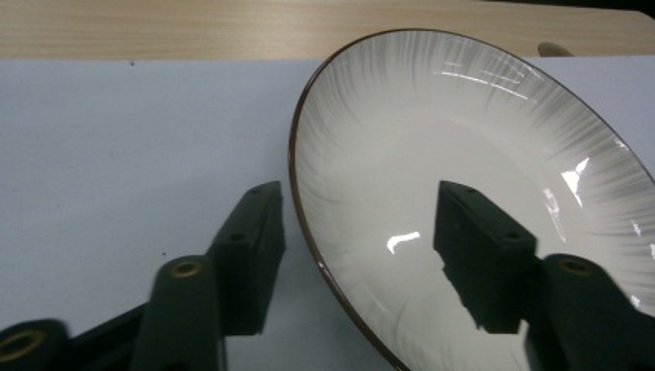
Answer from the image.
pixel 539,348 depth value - 6.2 cm
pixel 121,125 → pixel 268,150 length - 6.0 cm
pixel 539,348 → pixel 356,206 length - 8.7 cm
